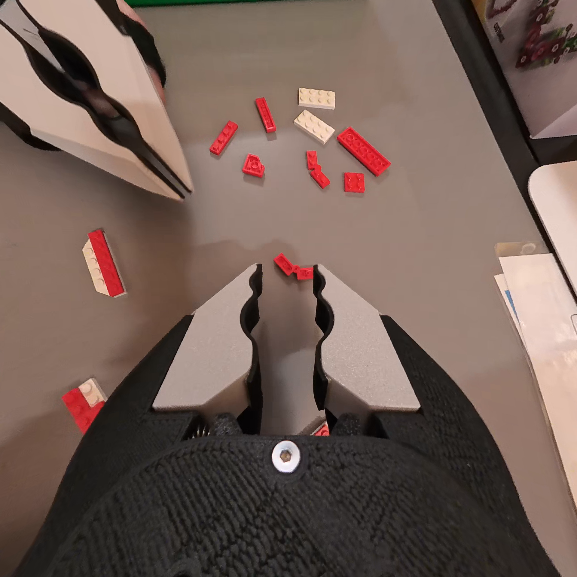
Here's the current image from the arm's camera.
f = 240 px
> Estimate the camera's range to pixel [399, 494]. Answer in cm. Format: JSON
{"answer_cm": 4.5}
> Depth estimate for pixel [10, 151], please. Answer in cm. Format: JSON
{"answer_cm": 17.9}
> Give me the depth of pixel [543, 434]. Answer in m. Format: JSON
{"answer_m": 0.168}
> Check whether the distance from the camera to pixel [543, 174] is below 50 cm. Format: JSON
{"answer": true}
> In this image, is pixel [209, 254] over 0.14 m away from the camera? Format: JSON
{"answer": true}
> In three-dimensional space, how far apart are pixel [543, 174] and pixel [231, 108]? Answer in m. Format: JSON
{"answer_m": 0.279}
